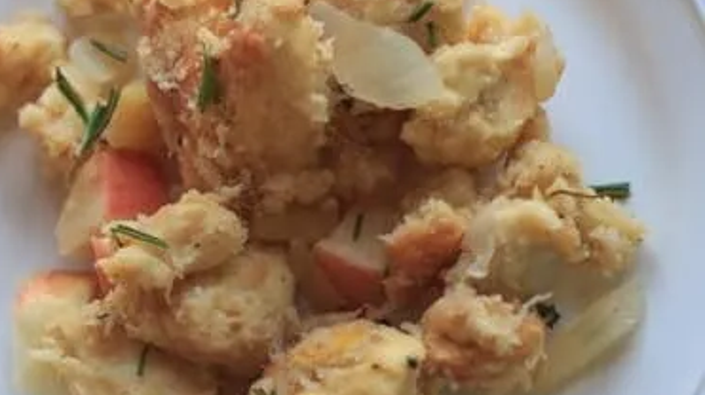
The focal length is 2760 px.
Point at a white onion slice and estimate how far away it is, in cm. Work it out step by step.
Position in the image: (379, 61)
Edge pixels: (310, 14), (436, 99)
Apparent span = √((436 - 310)² + (99 - 14)²) = 152 px
Actual span ≈ 3.2 cm
Distance = focal length × actual span / apparent span = 2760 × 3.2 / 152 = 58.1 cm
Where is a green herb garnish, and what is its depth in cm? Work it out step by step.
Position in the image: (597, 192)
Edge pixels: (548, 196), (629, 190)
Apparent span = √((629 - 548)² + (196 - 190)²) = 81 px
Actual span ≈ 1.8 cm
Distance = focal length × actual span / apparent span = 2760 × 1.8 / 81 = 61.3 cm
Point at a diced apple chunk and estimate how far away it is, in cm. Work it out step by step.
Position in the image: (38, 321)
Edge pixels: (27, 392), (61, 272)
Apparent span = √((61 - 27)² + (392 - 272)²) = 125 px
Actual span ≈ 2.8 cm
Distance = focal length × actual span / apparent span = 2760 × 2.8 / 125 = 61.8 cm
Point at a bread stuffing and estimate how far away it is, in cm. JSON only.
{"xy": [304, 217], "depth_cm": 60.1}
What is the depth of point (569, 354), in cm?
59.5
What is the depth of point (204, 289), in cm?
59.0
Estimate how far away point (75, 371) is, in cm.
59.9
